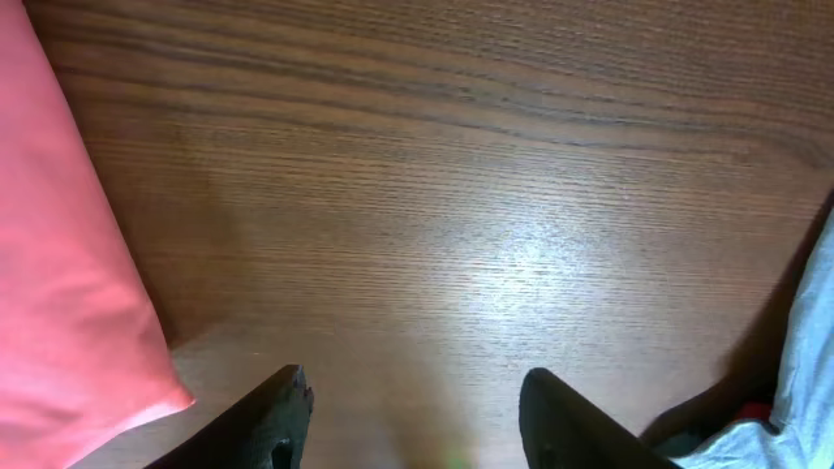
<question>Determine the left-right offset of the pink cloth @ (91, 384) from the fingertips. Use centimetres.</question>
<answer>12.4 centimetres to the left</answer>
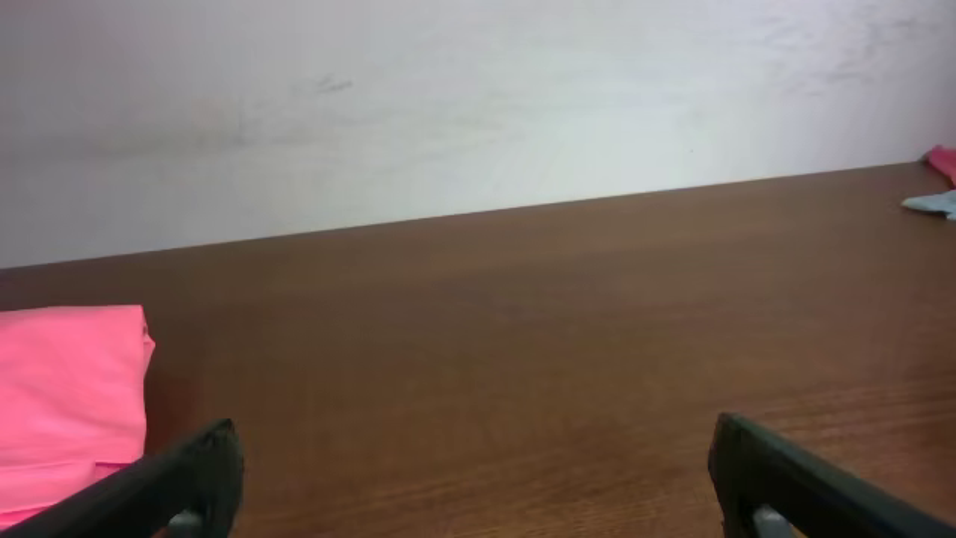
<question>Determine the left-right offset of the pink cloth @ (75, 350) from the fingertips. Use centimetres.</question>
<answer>27.0 centimetres to the left</answer>
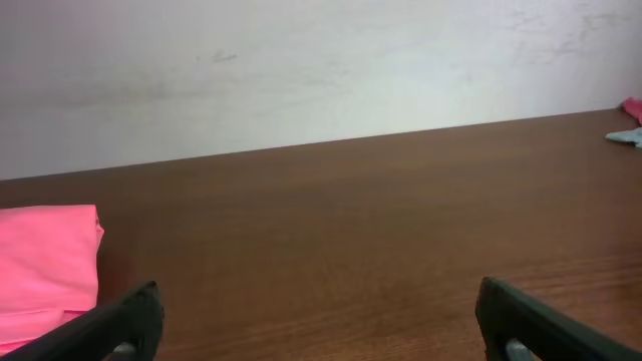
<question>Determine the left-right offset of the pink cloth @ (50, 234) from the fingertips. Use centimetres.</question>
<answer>27.1 centimetres to the left</answer>
